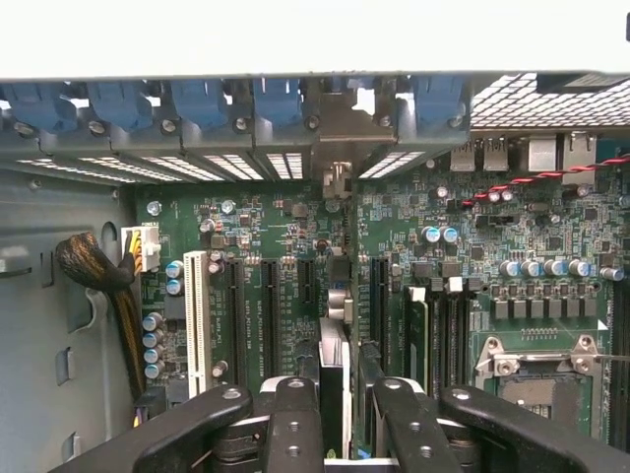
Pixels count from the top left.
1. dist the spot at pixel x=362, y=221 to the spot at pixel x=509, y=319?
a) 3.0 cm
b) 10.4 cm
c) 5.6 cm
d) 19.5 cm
b
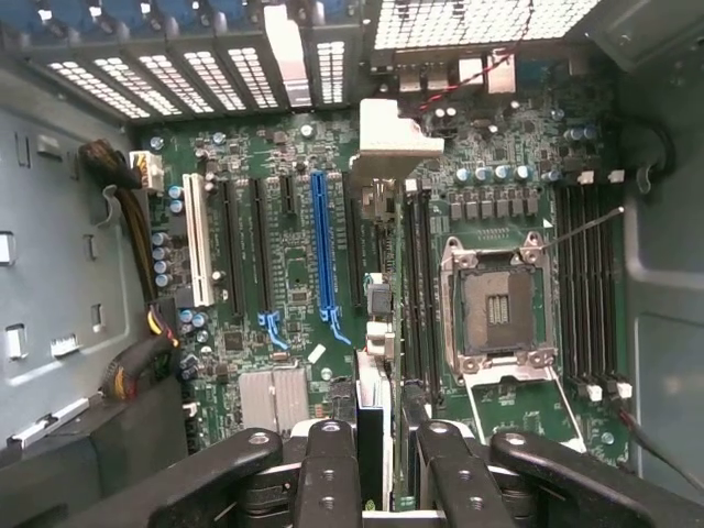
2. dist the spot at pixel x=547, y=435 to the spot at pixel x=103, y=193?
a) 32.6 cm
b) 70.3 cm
a
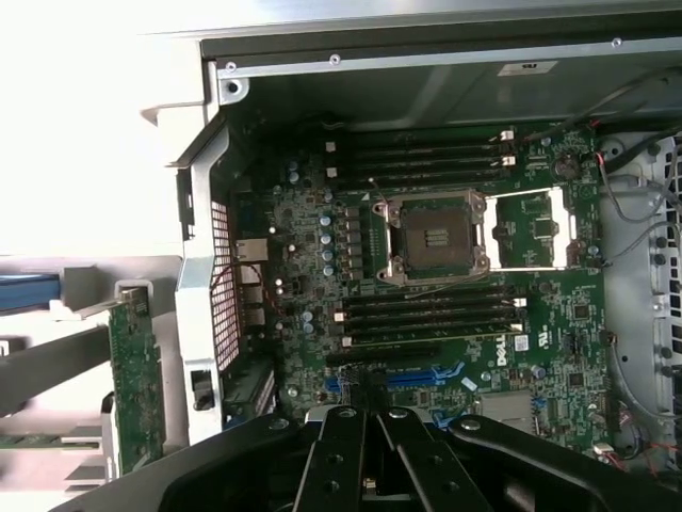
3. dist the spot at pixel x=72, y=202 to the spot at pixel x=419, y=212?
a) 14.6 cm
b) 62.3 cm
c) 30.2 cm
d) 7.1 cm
c
